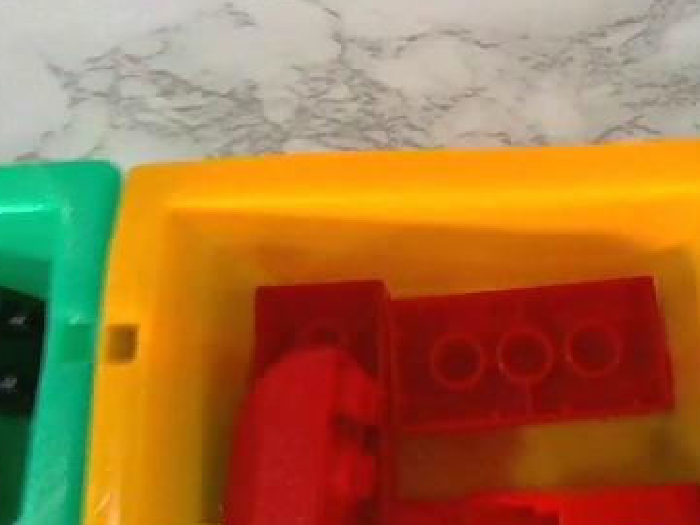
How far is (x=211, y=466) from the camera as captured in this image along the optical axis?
0.153 m

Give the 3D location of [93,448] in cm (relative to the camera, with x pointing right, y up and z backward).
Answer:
(-4.3, -3.2, -13.3)

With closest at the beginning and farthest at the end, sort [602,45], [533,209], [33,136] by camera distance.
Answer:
1. [533,209]
2. [602,45]
3. [33,136]

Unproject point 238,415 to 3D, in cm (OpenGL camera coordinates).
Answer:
(-2.2, -3.1, -15.6)

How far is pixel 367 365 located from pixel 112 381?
0.209 feet

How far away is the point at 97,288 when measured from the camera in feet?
0.464

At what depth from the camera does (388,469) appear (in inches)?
6.85

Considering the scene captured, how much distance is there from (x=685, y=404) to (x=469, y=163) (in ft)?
0.246

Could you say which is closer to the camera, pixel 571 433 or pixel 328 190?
pixel 328 190

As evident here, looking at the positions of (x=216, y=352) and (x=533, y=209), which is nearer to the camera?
(x=533, y=209)

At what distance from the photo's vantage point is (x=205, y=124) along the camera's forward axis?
0.235 meters

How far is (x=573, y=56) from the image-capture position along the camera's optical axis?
21.8 cm

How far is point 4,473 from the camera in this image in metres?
0.216

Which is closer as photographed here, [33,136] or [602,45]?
[602,45]

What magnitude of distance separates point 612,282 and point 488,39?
9.0 centimetres

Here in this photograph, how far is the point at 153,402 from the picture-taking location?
135 millimetres

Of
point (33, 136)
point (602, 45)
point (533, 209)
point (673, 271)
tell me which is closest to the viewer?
point (533, 209)

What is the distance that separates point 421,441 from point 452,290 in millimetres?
40

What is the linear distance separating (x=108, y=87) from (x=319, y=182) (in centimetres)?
13.4

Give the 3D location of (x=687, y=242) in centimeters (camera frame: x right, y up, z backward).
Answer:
(6.6, 0.4, -14.3)

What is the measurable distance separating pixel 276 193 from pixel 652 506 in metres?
0.093

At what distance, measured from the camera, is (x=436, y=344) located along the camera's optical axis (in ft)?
0.593

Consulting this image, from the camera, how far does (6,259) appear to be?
0.182 m
